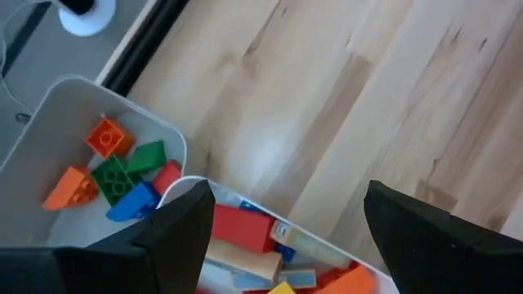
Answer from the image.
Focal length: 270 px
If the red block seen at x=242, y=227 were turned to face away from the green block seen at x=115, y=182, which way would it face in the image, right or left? Right.
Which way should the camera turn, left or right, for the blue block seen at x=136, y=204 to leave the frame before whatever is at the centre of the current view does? Right.
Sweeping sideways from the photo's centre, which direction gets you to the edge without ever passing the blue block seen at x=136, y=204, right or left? Right.
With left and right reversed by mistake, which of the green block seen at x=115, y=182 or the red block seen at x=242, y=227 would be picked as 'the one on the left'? The red block.
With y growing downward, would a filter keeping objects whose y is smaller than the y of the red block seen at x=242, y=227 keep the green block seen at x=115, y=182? Yes.
